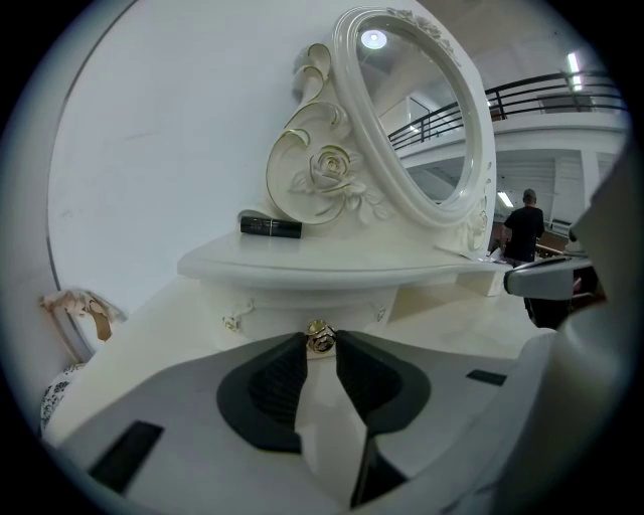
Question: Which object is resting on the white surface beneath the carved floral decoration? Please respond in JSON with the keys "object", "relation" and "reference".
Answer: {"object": "black cylindrical item", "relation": "on", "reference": "white surface"}

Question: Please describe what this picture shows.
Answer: The picture shows a robotic gripper in front of a white, ornately carved piece of furniture with a mirror, with a person in dark clothing standing in the background.

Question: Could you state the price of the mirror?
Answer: The price of the mirror cannot be determined from the photo.

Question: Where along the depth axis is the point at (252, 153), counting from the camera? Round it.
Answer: 19 centimeters

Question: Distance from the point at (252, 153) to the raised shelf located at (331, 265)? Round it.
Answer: 21 centimeters

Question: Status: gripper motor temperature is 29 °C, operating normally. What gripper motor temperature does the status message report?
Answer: The status message reports a gripper motor temperature of 29 °C.

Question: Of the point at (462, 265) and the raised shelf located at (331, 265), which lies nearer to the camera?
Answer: the raised shelf located at (331, 265)

